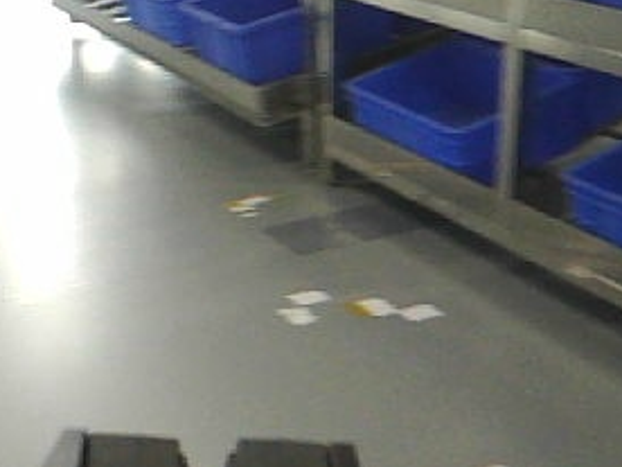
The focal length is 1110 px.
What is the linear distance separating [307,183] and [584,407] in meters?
1.173

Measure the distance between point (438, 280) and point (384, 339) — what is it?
27.8 cm

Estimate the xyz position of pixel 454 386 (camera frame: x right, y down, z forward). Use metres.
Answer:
(0.236, 0.255, 1.877)

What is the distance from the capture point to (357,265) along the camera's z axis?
235.1 cm

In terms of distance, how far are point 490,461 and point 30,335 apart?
877 mm

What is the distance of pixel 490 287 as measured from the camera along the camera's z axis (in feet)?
7.305

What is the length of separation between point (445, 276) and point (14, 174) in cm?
125.3

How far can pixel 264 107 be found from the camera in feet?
9.526

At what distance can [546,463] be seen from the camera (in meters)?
1.683

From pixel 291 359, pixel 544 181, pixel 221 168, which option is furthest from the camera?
pixel 221 168

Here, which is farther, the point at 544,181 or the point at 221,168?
the point at 221,168

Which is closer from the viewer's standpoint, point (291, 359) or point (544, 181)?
point (291, 359)

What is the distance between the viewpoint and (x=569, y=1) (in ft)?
6.642

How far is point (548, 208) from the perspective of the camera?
7.440 feet

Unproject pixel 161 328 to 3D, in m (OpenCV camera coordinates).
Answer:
(-0.278, 0.177, 2.055)

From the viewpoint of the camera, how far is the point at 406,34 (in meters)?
2.971

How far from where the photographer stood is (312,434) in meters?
1.735

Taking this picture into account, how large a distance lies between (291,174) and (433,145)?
52.5cm

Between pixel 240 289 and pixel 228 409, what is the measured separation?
47.3 cm

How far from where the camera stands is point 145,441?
0.381 ft

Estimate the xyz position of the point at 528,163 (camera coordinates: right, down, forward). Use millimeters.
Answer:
(456, -147, 2433)

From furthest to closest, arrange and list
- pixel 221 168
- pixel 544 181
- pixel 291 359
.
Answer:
pixel 221 168 > pixel 544 181 > pixel 291 359
